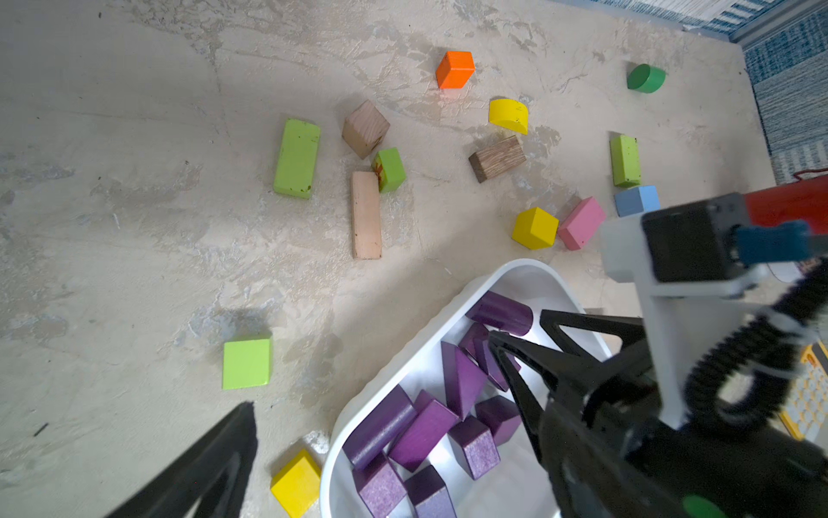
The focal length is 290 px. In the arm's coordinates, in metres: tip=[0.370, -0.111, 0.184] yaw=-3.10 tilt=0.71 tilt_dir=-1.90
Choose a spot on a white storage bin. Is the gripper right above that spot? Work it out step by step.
White storage bin: pixel (513, 491)
Spot straight below the gripper: (344, 351)
Error right in the image ≈ 0.142 m
Error up in the image ≈ -0.109 m
Image right, in the arm's axes = (cos(yaw), sin(yaw)) = (cos(-3.10), sin(-3.10)) = (-0.999, -0.042)
Image up, in the arm's axes = (-sin(yaw), cos(yaw)) = (0.042, -0.999)
Move = error right × image right + error up × image up = 0.142 × (-0.999, -0.042) + (-0.109) × (0.042, -0.999) = (-0.146, 0.103) m
Goal = tip + move = (0.370, -0.111) + (-0.146, 0.103) = (0.224, -0.008) m
Distance to move = √((-0.146)² + 0.103²) = 0.179 m
Lined up (within 0.02 m)? 0.179 ≥ 0.02, so no
